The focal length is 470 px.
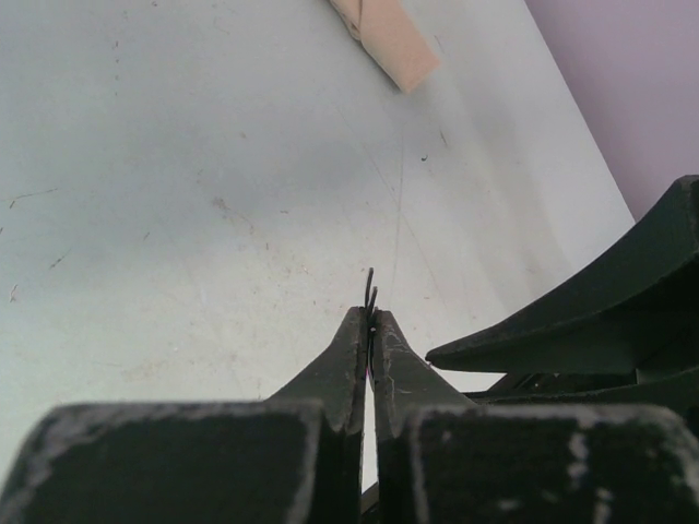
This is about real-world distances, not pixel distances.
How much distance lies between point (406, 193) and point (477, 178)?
0.116m

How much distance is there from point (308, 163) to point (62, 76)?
0.201 m

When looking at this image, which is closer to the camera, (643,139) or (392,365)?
(392,365)

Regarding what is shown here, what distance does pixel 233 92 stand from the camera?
17.03 inches

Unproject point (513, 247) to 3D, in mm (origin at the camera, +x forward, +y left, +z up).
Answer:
(557, -200, 18)

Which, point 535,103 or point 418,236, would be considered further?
point 535,103

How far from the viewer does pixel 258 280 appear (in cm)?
39.4

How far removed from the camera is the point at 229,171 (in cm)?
40.9

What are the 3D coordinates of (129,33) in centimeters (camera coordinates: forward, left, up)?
(40.1, 18.3, 19.1)

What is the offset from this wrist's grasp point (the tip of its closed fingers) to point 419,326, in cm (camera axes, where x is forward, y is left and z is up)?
(31.0, -6.2, -4.6)

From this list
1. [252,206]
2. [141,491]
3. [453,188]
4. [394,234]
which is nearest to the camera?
[141,491]

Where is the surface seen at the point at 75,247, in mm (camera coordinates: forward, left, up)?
(338, 190, 10)

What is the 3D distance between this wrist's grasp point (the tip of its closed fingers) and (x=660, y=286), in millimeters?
80

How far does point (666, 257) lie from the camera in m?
0.104

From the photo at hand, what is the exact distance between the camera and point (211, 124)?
0.413m

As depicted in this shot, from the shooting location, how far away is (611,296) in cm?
12.1

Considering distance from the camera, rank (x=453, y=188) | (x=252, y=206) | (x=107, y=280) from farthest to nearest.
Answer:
(x=453, y=188) → (x=252, y=206) → (x=107, y=280)

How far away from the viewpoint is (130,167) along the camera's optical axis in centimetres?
37.1

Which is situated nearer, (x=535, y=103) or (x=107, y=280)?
(x=107, y=280)

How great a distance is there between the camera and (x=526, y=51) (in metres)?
0.690

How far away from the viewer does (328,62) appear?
0.496 m

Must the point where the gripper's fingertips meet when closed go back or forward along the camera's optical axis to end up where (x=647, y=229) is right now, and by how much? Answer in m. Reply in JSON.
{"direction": "back", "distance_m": 0.037}

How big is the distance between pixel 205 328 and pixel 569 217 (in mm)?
504

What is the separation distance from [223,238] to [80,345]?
0.127 meters

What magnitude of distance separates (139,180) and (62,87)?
0.087 m

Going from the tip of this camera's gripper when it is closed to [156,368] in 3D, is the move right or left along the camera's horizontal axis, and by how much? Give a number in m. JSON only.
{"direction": "left", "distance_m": 0.144}

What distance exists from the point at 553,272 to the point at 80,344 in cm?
51.0
